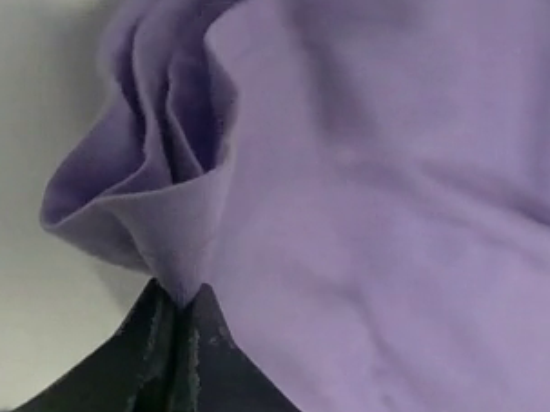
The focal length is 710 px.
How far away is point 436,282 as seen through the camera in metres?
0.292

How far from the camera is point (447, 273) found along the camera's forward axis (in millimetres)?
291

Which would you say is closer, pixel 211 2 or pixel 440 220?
pixel 211 2

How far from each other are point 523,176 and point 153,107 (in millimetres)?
157

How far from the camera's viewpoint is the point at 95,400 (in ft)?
0.271

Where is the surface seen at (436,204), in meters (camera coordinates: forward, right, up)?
(0.262, 0.058, 0.001)

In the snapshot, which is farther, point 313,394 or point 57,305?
point 313,394

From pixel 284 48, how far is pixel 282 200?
0.051m

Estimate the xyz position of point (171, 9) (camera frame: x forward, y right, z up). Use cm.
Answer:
(18.0, -2.7, 5.0)

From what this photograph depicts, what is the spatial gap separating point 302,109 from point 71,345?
116mm

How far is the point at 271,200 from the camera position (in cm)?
22.6

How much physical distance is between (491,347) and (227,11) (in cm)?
22.0

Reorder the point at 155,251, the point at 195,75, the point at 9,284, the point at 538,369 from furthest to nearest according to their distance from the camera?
the point at 538,369, the point at 9,284, the point at 195,75, the point at 155,251

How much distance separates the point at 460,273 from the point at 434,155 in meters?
0.069

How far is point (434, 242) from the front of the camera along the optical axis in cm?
27.6

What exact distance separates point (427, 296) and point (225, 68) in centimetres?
15.0

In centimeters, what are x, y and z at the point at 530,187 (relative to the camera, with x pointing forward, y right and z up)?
(27.9, 9.7, 0.7)

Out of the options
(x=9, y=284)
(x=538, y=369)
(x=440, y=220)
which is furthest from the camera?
(x=538, y=369)

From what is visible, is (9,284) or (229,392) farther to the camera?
(9,284)

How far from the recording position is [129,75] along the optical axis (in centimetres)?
18.0

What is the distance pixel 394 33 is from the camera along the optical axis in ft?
0.696

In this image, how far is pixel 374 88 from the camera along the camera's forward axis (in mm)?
219

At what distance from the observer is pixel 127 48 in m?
0.181
